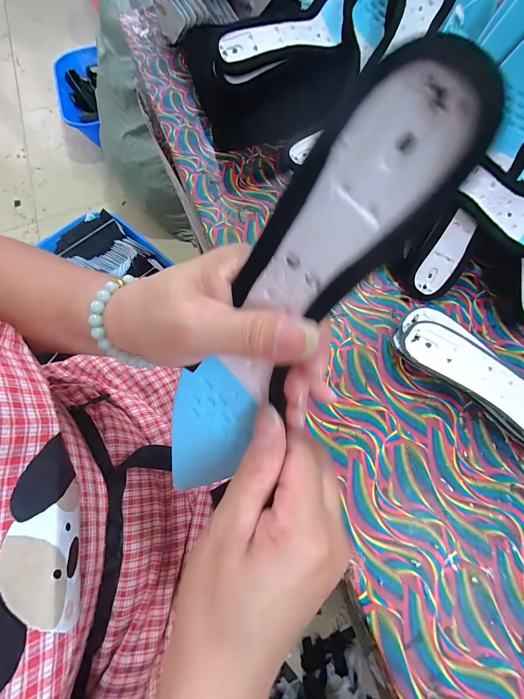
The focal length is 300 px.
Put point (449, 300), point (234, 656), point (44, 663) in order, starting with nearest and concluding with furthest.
point (234, 656) → point (44, 663) → point (449, 300)

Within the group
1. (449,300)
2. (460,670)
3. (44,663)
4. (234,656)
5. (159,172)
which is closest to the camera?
(234,656)

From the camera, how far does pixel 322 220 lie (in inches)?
4.48

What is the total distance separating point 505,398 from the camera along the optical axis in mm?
258

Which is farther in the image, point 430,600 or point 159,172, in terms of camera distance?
point 159,172

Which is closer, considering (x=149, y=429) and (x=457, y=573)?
(x=457, y=573)

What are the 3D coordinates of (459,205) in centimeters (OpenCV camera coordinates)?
(19.1, -14.0, 28.6)

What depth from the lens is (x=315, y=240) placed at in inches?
4.61

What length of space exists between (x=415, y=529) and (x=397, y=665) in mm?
91

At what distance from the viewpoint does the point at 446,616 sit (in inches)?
8.87

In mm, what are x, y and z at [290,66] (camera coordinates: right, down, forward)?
(33, -332, 346)

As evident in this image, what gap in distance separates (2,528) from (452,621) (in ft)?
1.010

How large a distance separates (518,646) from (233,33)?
24.11 inches

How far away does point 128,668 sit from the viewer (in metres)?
0.240

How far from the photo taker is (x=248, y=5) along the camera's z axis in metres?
0.515

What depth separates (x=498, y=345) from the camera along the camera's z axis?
1.007 ft

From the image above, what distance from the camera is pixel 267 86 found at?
34.9cm

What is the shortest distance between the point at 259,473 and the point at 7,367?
165mm

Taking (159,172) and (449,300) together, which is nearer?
(449,300)

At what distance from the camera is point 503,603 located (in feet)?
0.747

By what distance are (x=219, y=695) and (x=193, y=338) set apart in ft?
0.472

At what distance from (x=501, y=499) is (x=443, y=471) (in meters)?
0.050

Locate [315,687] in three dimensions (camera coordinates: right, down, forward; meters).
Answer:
(0.130, 0.819, 0.717)
